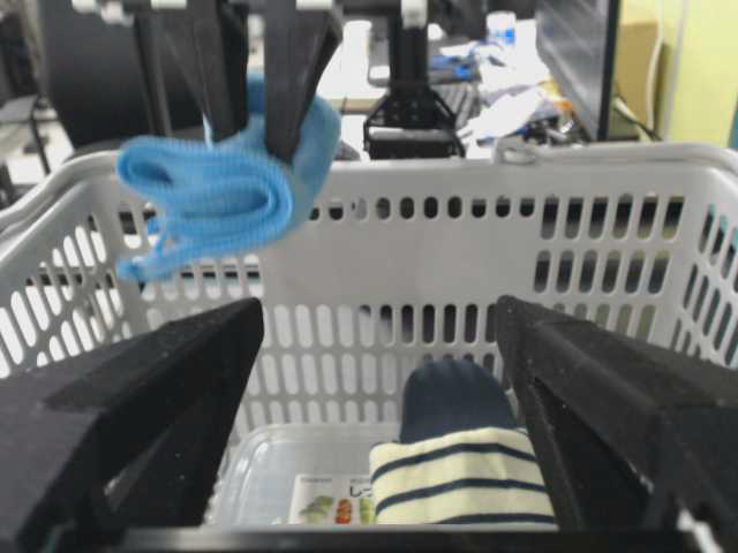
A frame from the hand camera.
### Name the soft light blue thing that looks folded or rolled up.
A cloth

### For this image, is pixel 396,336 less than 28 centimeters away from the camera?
no

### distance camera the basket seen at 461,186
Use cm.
41.4

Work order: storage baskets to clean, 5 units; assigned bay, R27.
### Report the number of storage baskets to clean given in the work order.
The work order lists 5 units to clean.

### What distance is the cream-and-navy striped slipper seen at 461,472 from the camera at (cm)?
33.5

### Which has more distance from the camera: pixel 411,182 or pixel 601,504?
pixel 411,182

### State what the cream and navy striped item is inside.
The light grey basket

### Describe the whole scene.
A light grey plastic basket with slotted sides fills most of the view, with dark gripper fingers in the foreground and another dark gripper holding something blue at the upper left. Inside the basket are a striped soft item and a printed item with pictures of food. A cluttered workspace with a keyboard is blurred in the background.

